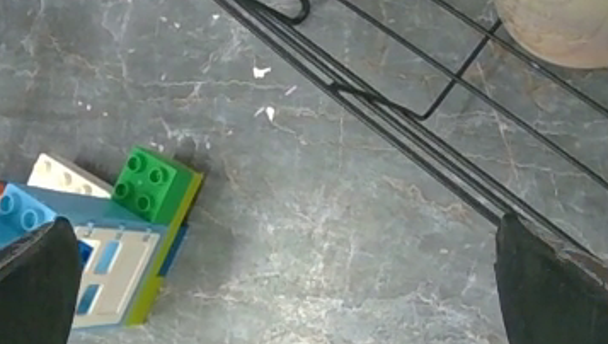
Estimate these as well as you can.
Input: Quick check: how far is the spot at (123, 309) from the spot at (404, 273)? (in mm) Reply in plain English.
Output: I'd say 153 mm.
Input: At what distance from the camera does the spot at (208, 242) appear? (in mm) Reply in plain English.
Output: Maybe 421 mm.
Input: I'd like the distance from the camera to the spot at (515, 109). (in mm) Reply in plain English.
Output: Roughly 367 mm from the viewpoint.
